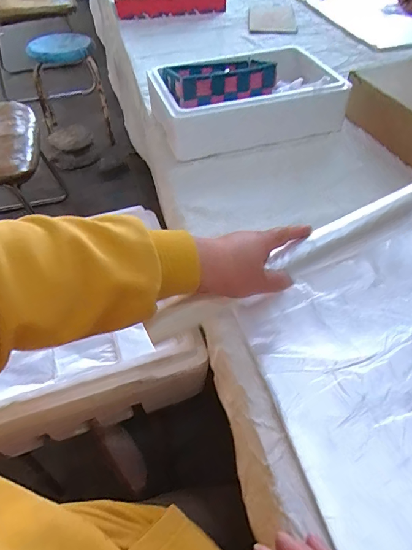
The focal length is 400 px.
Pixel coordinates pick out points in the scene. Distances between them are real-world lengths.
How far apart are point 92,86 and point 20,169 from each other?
1.159m

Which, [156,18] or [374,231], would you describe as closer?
[374,231]

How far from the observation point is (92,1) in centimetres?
228.5

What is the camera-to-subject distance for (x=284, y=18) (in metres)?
1.114

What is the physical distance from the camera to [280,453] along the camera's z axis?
372mm

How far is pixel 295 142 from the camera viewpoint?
0.693 metres

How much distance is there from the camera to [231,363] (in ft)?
1.472

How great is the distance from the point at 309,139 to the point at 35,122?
36.24 inches

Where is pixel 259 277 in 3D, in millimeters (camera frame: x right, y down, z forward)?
(54, 2, 404)

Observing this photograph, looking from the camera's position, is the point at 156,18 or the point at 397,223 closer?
the point at 397,223

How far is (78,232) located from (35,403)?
0.878 feet

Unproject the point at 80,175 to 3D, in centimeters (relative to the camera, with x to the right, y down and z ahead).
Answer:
(-53.2, -42.0, 168.1)

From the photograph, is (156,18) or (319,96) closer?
(319,96)

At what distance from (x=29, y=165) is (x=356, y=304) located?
3.029ft

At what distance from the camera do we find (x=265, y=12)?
1134 millimetres

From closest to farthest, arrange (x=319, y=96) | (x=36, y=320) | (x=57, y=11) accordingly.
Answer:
(x=36, y=320) → (x=319, y=96) → (x=57, y=11)

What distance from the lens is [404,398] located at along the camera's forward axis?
0.396m

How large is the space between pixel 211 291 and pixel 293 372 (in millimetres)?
122

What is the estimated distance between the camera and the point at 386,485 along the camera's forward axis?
1.137 feet

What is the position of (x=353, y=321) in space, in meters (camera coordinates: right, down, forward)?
(0.171, 0.054, 0.458)

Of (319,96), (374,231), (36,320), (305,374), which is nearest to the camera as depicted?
(36,320)

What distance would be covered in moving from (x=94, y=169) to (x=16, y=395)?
1374mm

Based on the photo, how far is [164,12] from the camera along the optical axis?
1.151 m
